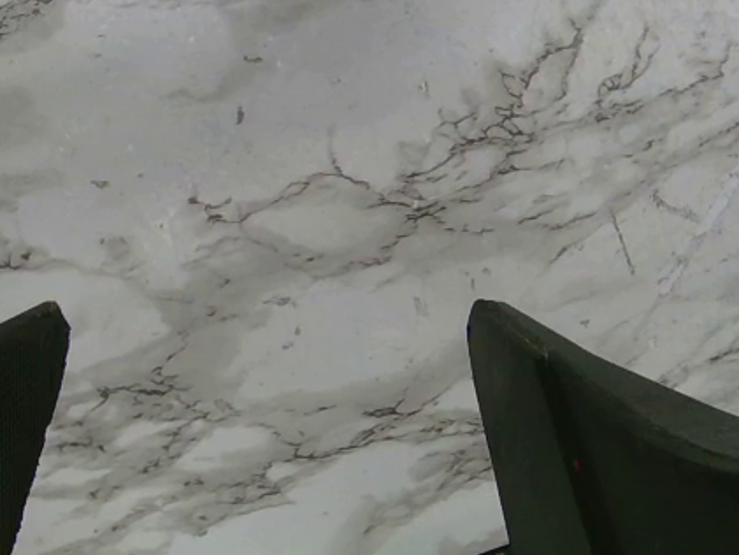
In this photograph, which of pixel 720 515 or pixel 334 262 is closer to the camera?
pixel 720 515

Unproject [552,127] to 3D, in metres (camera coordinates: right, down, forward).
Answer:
(0.065, -0.054, 0.253)

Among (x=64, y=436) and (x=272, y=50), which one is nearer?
(x=272, y=50)

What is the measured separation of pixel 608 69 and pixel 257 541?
0.251 metres

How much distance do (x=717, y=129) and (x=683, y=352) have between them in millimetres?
98

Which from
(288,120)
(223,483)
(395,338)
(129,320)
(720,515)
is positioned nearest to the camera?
(720,515)

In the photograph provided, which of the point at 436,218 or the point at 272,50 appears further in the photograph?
the point at 436,218

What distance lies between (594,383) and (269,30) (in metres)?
0.167

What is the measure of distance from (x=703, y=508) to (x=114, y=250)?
0.718 feet

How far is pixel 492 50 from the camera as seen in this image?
236mm

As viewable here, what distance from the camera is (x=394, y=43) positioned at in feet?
0.753

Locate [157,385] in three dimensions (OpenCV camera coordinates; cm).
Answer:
(-8.7, 4.4, 27.6)

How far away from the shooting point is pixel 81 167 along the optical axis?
0.231 m

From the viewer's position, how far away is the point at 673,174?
269 millimetres

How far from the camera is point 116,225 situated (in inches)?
9.56

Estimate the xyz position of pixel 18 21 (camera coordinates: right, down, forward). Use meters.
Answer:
(-0.113, -0.082, 0.206)

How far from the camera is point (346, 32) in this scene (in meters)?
0.225

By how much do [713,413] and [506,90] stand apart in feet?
0.566

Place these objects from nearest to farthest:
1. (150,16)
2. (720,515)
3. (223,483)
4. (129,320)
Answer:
(720,515), (150,16), (129,320), (223,483)

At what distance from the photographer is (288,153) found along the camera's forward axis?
24.1 centimetres

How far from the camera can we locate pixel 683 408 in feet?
0.307

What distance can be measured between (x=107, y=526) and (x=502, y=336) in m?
0.248

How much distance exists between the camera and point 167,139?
0.760 feet
